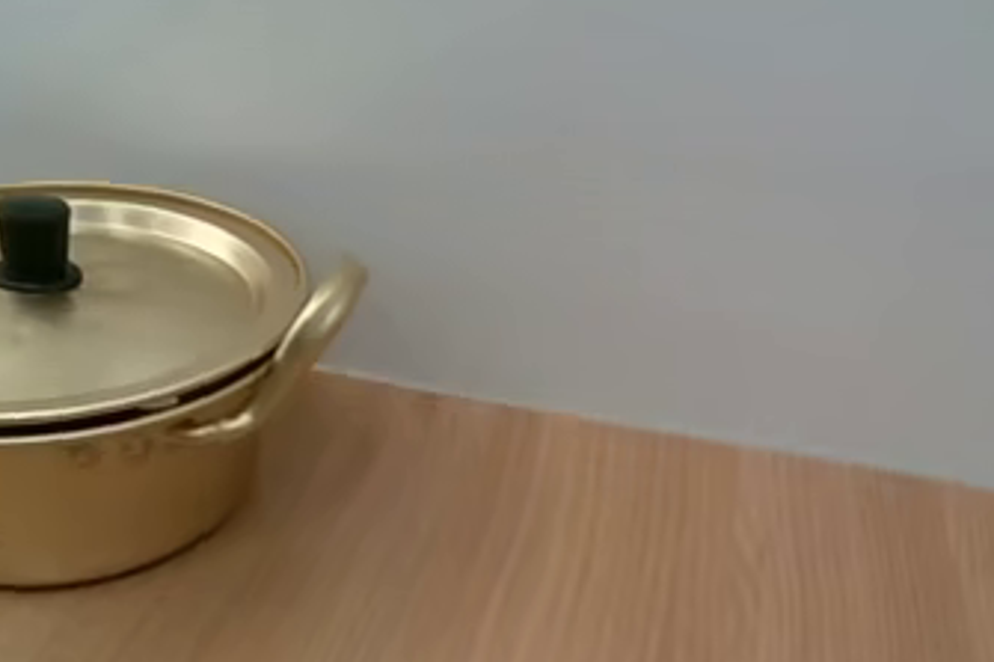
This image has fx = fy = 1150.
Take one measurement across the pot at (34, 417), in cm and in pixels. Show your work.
Actual size ≈ 12.2 cm
Edge pixels: (9, 583), (15, 188)
Apparent size = √((15 - 9)² + (583 - 188)²) = 395 px
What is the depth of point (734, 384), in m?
0.471
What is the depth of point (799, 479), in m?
0.467
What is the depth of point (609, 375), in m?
0.476
